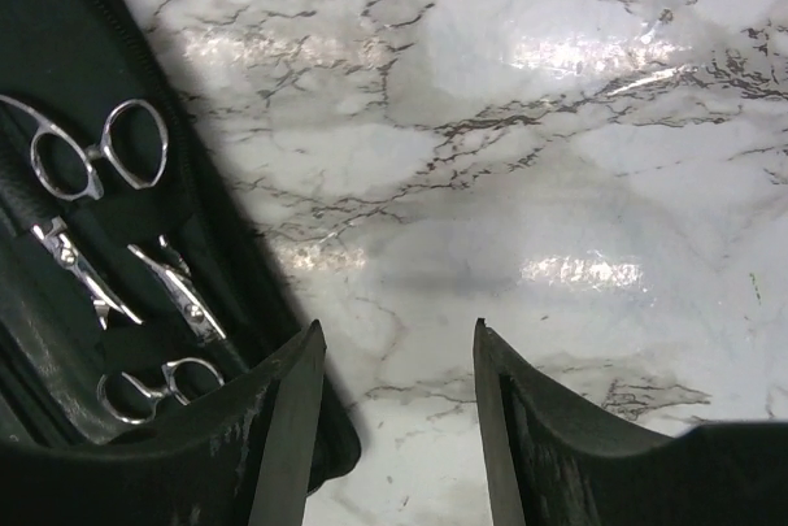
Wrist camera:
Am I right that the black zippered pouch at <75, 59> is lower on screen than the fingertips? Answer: No.
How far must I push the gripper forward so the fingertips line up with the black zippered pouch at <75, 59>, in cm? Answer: I'd say 8.0 centimetres.
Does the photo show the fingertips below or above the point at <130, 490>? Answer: In the photo, the fingertips are above the point at <130, 490>.
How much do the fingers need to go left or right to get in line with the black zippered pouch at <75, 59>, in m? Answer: Should be 0.106 metres to the left.
